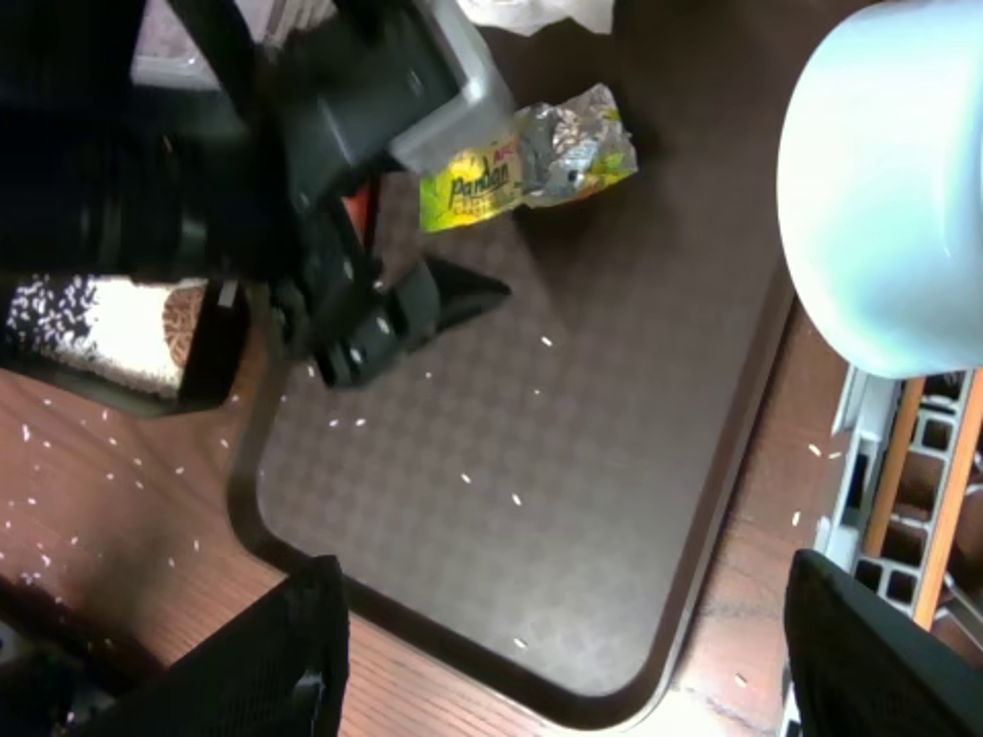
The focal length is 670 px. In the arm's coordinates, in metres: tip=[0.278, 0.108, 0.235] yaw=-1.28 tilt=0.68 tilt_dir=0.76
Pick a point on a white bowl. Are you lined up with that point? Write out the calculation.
White bowl: pixel (963, 181)
Going straight down, the gripper lands at: (748, 518)
Error right in the image ≈ 0.071 m
Error up in the image ≈ 0.090 m
Image right, in the arm's axes = (cos(yaw), sin(yaw)) = (cos(-1.28), sin(-1.28)) = (0.287, -0.958)
Image up, in the arm's axes = (-sin(yaw), cos(yaw)) = (0.958, 0.287)
Move = error right × image right + error up × image up = 0.071 × (0.287, -0.958) + 0.090 × (0.958, 0.287) = (0.107, -0.042) m
New position = tip + move = (0.278, 0.108) + (0.107, -0.042) = (0.385, 0.066) m
Length of the move = √(0.107² + (-0.042)²) = 0.115 m
Lined up (within 0.02 m)? 0.115 ≥ 0.02, so no
